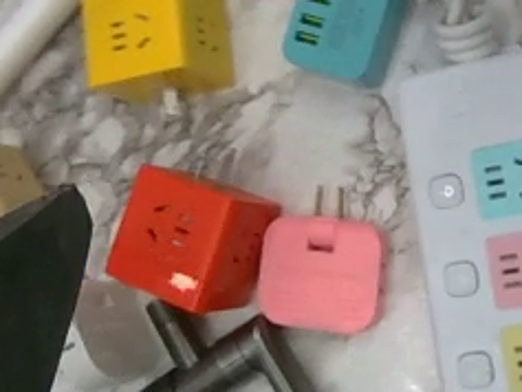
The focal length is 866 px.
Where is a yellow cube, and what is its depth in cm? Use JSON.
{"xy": [157, 31], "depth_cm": 44.3}
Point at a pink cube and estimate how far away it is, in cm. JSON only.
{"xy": [322, 274], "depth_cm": 44.1}
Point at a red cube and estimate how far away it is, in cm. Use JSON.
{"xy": [194, 232], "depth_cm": 41.8}
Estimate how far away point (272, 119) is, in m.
0.48
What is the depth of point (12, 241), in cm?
12.0
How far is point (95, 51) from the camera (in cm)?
45.2
